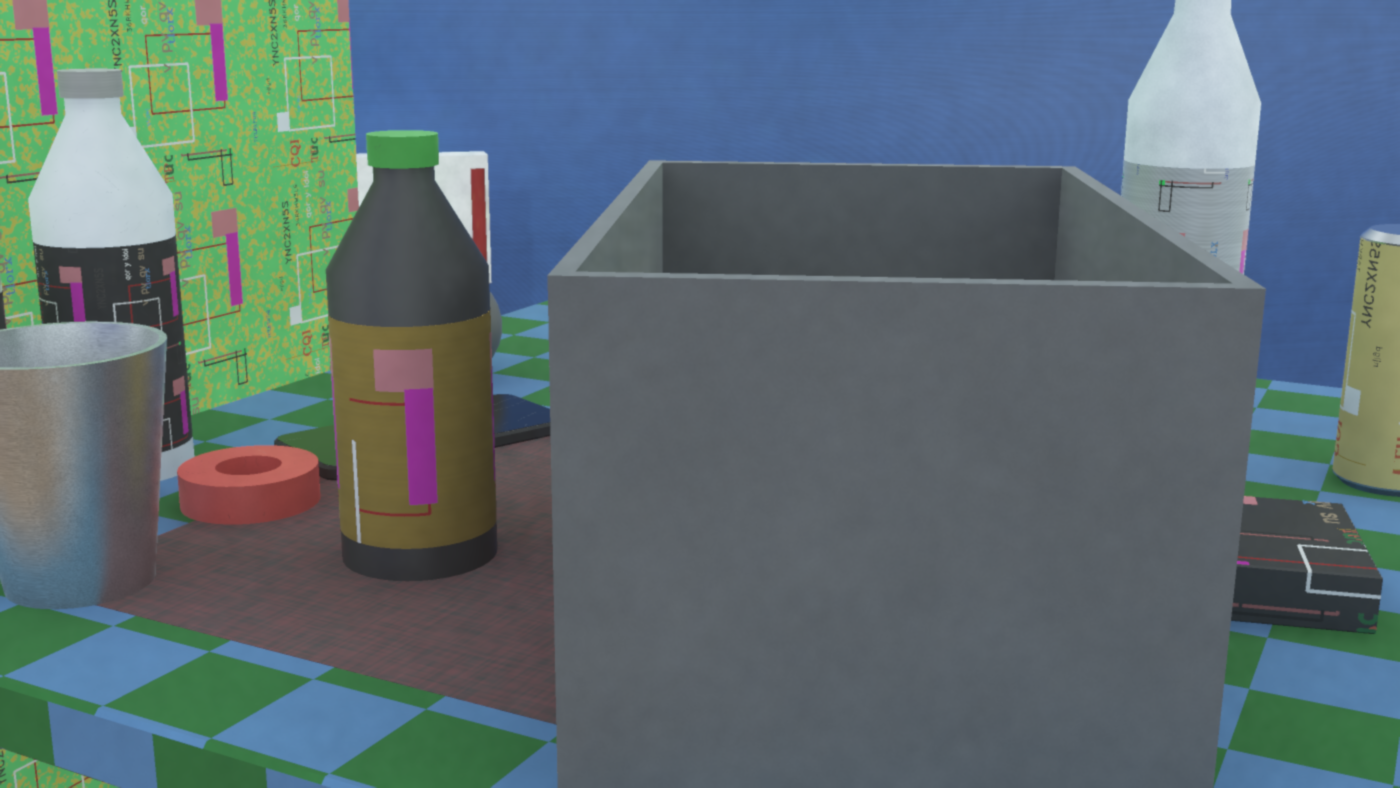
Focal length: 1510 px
Seen from the camera, the bottle at (411, 375) lies at a depth of 63.0 cm.
Between the cup at (79, 461) and the box at (1304, 568), the distance is 49.4 cm.
The point at (1128, 661) lies at roughly 44.7 cm from the camera.
